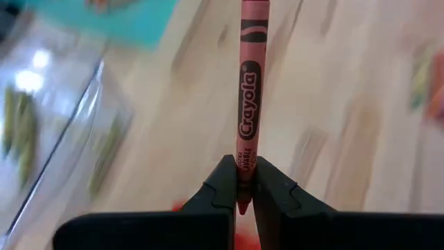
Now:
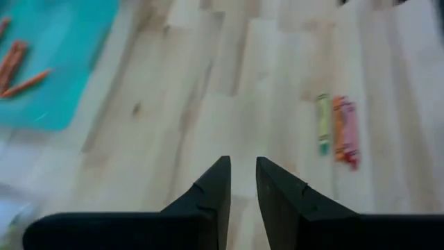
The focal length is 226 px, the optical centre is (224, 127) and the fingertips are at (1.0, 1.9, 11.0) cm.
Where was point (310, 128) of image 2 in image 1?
[403, 75]
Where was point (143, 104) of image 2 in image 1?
[229, 33]
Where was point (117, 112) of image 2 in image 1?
[204, 36]
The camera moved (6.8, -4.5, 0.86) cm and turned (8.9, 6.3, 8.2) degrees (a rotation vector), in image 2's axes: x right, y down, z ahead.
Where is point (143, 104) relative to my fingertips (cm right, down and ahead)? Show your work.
In image 1: (229, 33)
Lens distortion: small
With the camera's turn undone = (229, 33) rotated by (-8.9, -6.3, -8.2) degrees = (194, 73)
Shift in x = 194 - 143 = 51 px
Pixels from centre = 194 - 224 = -30 px
Depth = (focal length × move right - pixels from centre × move ahead) / shift = (226 × 6.8 - (-30) × 0.86) / 51 = (1536.8 - (-25.8)) / 51 = 1562.6 / 51 = 30.6 cm
Right of the camera = (x - centre x) × depth / focal length = (143 - 224) × 30.6 / 226 = -11.0 cm
Down from the camera = (y - centre y) × depth / focal length = (104 - 127) × 30.6 / 226 = -3.1 cm
From the fingertips = (right, down, depth) - fingertips = (-11.0, -3.1, 30.6) - (1.0, 1.9, 11.0) = (-12.0, -5.0, 19.6) cm
Between the fingers? no
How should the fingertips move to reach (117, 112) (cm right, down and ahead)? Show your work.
In image 1: (204, 36)
Lens distortion: small
With the camera's turn undone = (204, 36) rotated by (-8.9, -6.3, -8.2) degrees = (170, 79)
Shift in x = 170 - 117 = 53 px
Pixels from centre = 170 - 224 = -54 px
Depth = (focal length × move right - pixels from centre × move ahead) / shift = (226 × 6.8 - (-54) × 0.86) / 53 = (1536.8 - (-46.44)) / 53 = 1583.24 / 53 = 29.9 cm
Right of the camera = (x - centre x) × depth / focal length = (117 - 224) × 29.9 / 226 = -14.2 cm
Down from the camera = (y - centre y) × depth / focal length = (112 - 127) × 29.9 / 226 = -2.0 cm
From the fingertips = (right, down, depth) - fingertips = (-14.2, -2.0, 29.9) - (1.0, 1.9, 11.0) = (-15.2, -3.9, 18.9) cm
Between the fingers? no
